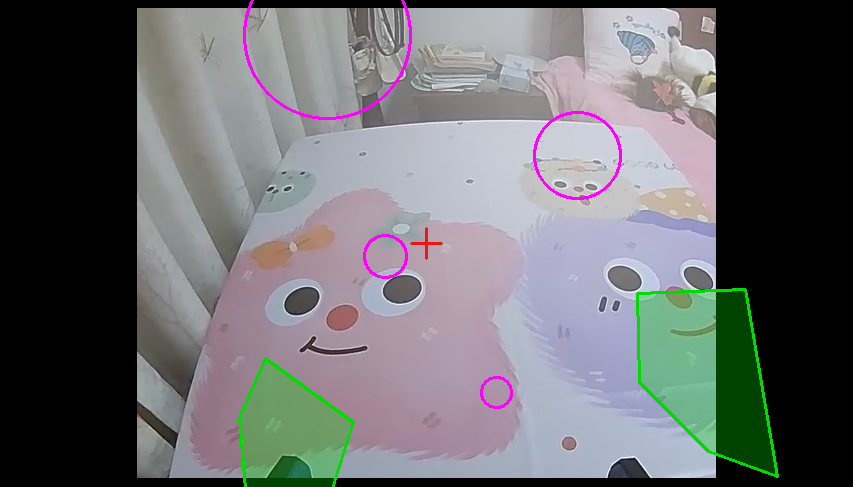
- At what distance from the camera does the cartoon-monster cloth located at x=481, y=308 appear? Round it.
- 43 centimetres.
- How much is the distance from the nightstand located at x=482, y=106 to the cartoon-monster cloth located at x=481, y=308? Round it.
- 122 centimetres.
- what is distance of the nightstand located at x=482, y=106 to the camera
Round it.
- 150 centimetres.
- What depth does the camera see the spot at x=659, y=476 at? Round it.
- 28 centimetres.
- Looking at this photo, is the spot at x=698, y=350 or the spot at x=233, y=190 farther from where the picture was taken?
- The spot at x=233, y=190.
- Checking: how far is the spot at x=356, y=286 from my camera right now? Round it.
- 48 centimetres.
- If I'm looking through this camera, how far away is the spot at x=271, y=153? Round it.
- 76 centimetres.
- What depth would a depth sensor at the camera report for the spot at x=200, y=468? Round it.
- 32 centimetres.
